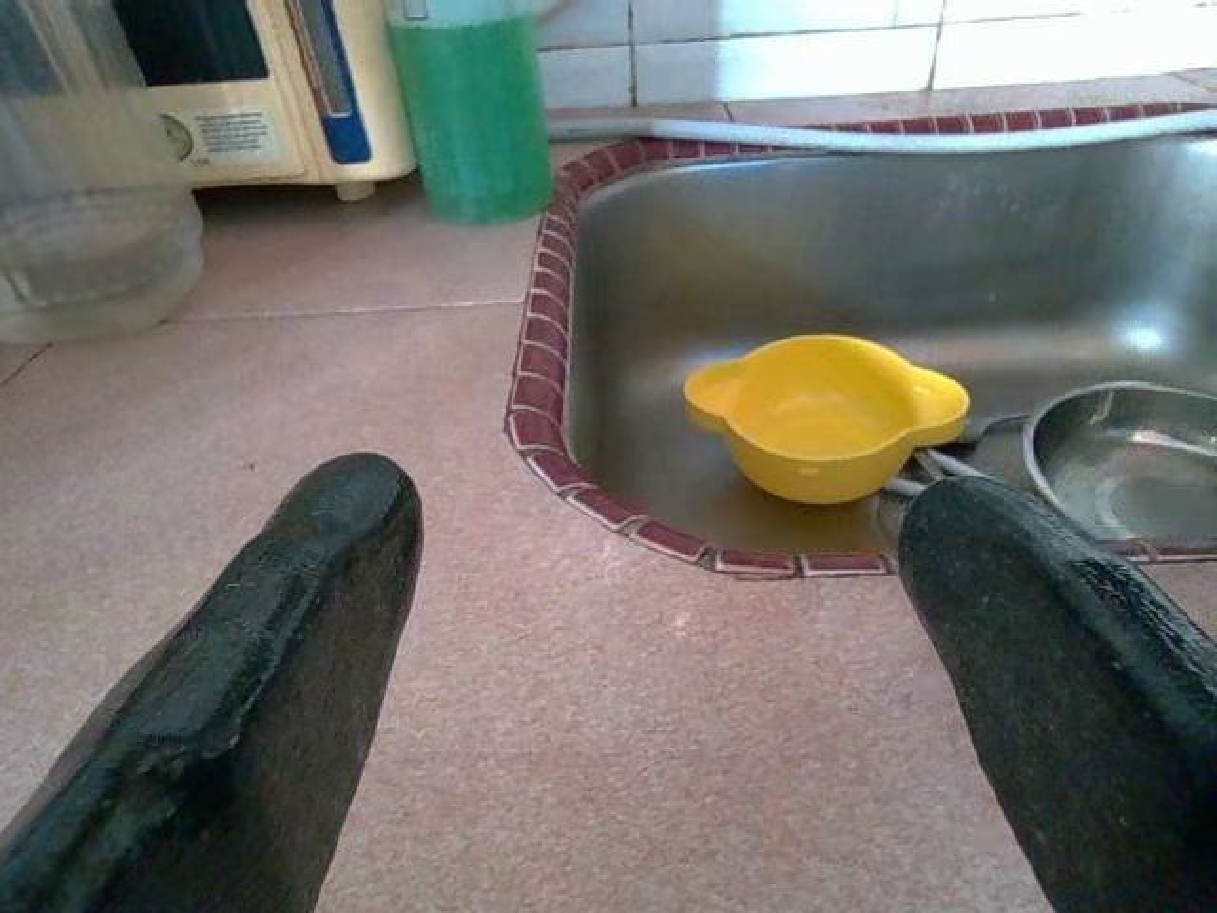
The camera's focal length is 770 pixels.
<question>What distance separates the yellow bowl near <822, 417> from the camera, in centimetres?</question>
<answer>41.1 cm</answer>
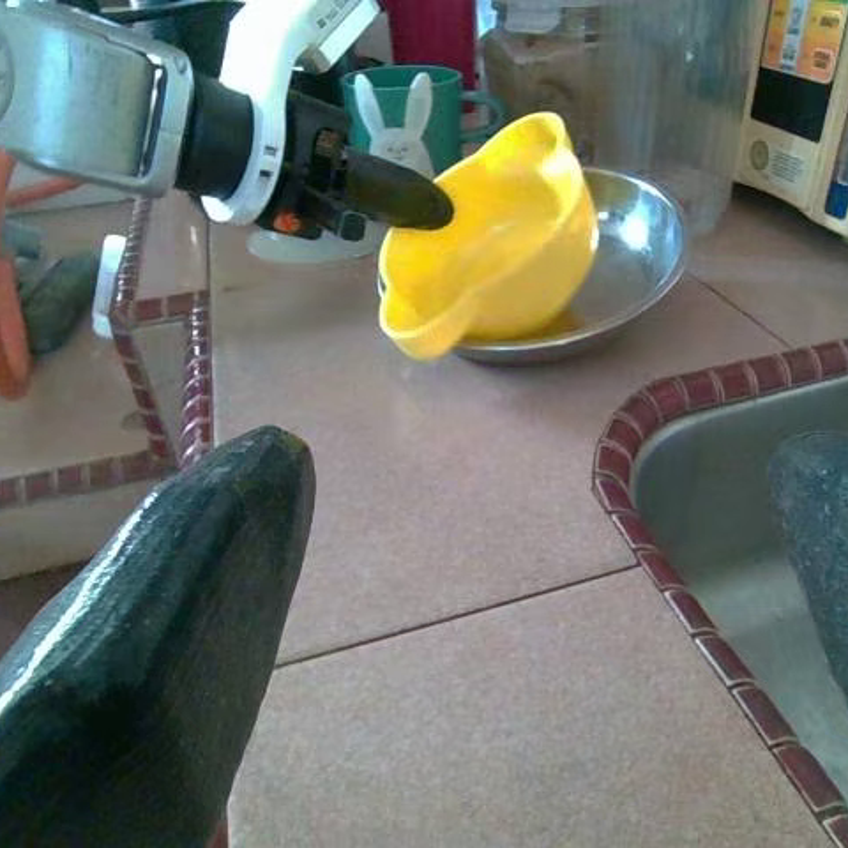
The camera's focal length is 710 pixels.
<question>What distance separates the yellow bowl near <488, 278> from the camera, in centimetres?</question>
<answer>32.2 cm</answer>
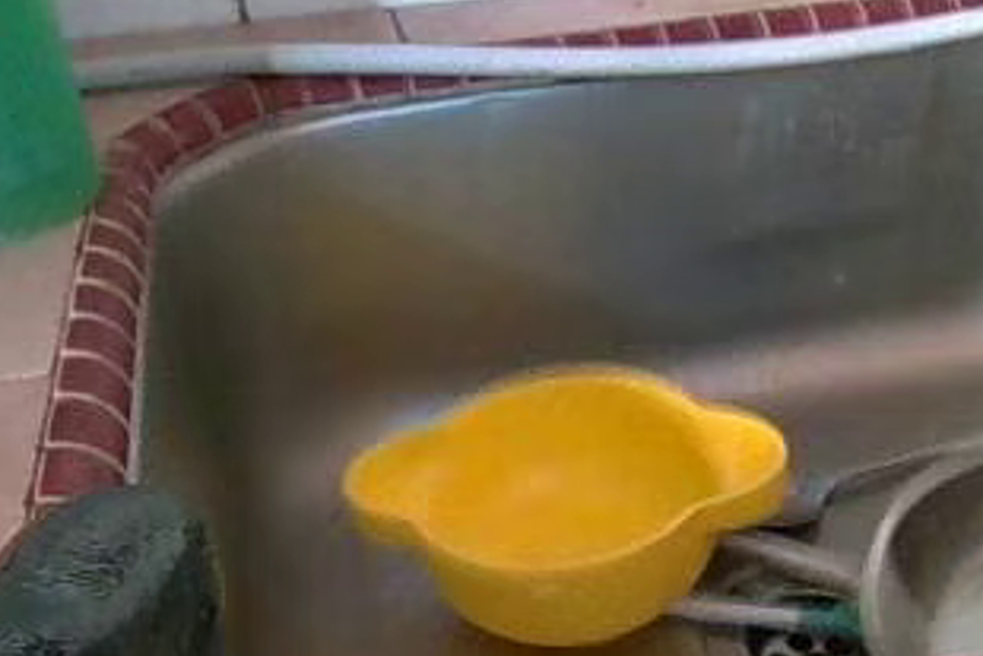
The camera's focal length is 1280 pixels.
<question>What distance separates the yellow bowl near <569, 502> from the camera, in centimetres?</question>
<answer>44.1 cm</answer>
